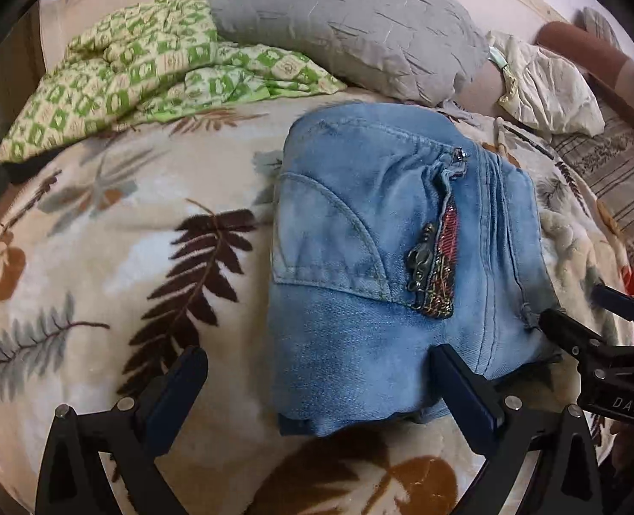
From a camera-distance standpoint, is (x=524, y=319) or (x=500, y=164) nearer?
(x=524, y=319)

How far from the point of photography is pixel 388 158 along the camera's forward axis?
5.02 inches

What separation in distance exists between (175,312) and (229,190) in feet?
0.384

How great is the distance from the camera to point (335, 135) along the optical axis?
13.5cm

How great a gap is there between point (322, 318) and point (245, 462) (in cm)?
8.4

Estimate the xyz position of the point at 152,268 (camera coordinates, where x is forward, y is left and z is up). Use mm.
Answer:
(155, 113, -6)

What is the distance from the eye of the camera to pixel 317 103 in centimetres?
36.4

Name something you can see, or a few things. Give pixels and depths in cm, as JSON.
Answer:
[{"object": "leaf-print blanket", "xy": [118, 244], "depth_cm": 15.7}, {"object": "light blue jeans", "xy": [387, 244], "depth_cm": 10.4}]

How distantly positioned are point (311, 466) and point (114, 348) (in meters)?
0.131

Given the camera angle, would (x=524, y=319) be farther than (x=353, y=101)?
No

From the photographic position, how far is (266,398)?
4.60 inches

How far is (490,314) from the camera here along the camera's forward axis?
111mm

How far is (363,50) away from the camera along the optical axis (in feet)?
1.082

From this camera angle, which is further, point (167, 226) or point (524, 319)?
point (167, 226)

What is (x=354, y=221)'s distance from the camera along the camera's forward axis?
0.108 meters

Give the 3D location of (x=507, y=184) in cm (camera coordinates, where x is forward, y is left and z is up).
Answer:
(15.0, -14.0, 5.6)

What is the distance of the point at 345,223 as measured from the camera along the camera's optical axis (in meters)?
0.109

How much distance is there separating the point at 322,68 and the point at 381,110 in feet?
1.144
